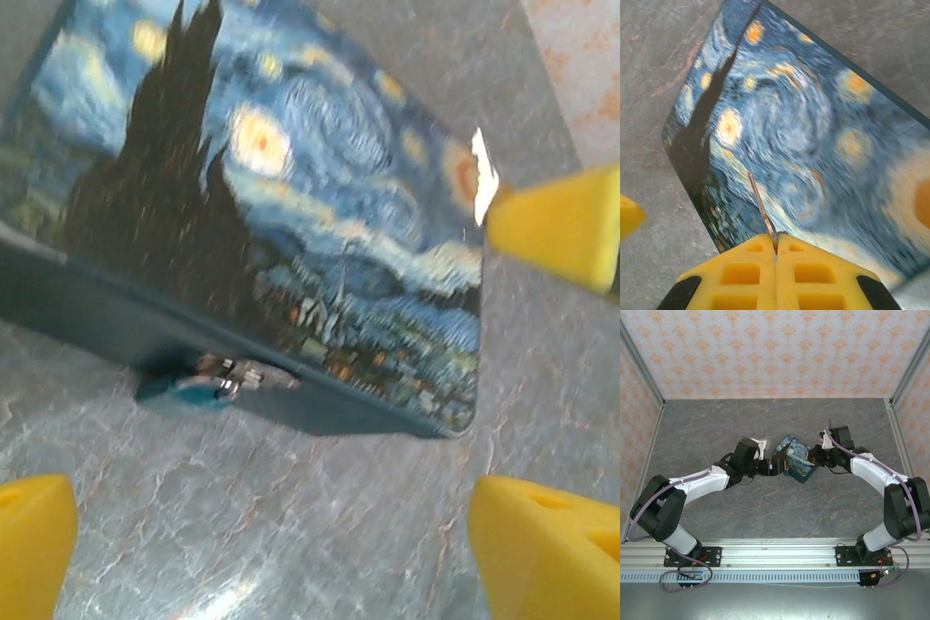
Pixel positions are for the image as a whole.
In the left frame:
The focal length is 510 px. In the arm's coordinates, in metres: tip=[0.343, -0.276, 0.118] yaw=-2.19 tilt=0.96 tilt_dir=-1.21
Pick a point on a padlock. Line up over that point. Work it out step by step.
Padlock: pixel (191, 385)
Where the gripper would land: (88, 486)
Gap right in the image ≈ 0.022 m
Gap up in the image ≈ 0.031 m
Image right, in the arm's axes = (cos(yaw), sin(yaw)) = (cos(-2.19), sin(-2.19)) = (-0.580, -0.814)
Image up, in the arm's axes = (-sin(yaw), cos(yaw)) = (0.814, -0.580)
Move = gap right × image right + gap up × image up = 0.022 × (-0.580, -0.814) + 0.031 × (0.814, -0.580) = (0.012, -0.036) m
New position = tip + move = (0.343, -0.276) + (0.012, -0.036) = (0.355, -0.312) m
Distance to move = √(0.012² + (-0.036)²) = 0.038 m
Lined up to begin with (within 0.02 m)? 0.038 ≥ 0.02, so no
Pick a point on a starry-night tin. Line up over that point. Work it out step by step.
Starry-night tin: pixel (247, 155)
Where the gripper would land: (88, 486)
Gap right in the image ≈ 0.012 m
Gap up in the image ≈ 0.091 m
Image right, in the arm's axes = (cos(yaw), sin(yaw)) = (cos(-2.19), sin(-2.19)) = (-0.580, -0.814)
Image up, in the arm's axes = (-sin(yaw), cos(yaw)) = (0.814, -0.580)
Move = gap right × image right + gap up × image up = 0.012 × (-0.580, -0.814) + 0.091 × (0.814, -0.580) = (0.067, -0.063) m
New position = tip + move = (0.343, -0.276) + (0.067, -0.063) = (0.410, -0.339) m
Distance to move = √(0.067² + (-0.063)²) = 0.092 m
Lined up to begin with (within 0.02 m)? 0.092 ≥ 0.02, so no
